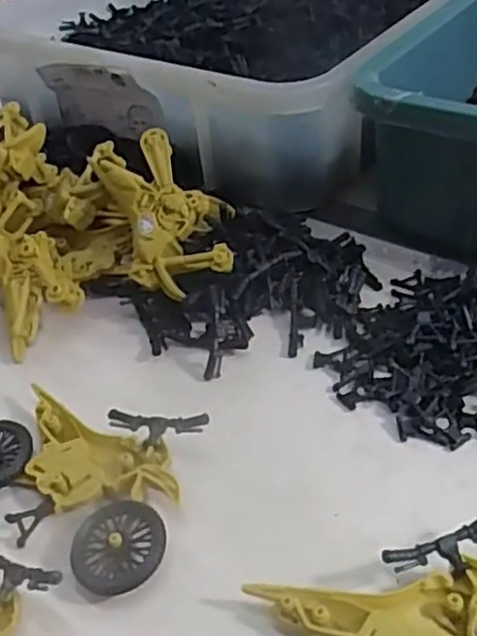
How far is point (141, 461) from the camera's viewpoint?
1.032 feet

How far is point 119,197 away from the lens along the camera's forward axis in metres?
0.398

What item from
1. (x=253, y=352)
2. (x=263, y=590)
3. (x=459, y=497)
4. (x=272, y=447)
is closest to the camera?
(x=263, y=590)

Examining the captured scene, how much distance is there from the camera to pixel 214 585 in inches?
11.13

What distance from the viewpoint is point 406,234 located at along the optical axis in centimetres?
45.2

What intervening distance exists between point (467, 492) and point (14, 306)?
25.1cm

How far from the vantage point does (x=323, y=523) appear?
29.9cm

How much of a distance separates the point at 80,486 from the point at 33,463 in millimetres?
27

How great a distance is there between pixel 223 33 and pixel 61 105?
14.3 centimetres

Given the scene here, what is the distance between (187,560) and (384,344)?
0.467ft

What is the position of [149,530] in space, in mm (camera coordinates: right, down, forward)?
(-36, 85, 290)

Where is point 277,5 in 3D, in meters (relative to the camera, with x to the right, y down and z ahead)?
(0.033, -0.266, 0.593)

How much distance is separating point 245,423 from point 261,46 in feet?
1.126

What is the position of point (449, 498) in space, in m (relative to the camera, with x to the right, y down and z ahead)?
(0.088, 0.075, 0.301)

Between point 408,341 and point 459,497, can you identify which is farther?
point 408,341

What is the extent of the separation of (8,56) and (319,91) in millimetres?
260

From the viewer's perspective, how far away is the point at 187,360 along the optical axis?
14.92 inches

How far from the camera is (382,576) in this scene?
0.910 feet

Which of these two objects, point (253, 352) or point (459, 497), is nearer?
point (459, 497)

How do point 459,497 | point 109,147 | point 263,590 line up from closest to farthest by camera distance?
point 263,590 < point 459,497 < point 109,147

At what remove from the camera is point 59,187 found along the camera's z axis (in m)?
0.434

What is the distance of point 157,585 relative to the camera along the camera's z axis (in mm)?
285

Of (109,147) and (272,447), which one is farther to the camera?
(109,147)
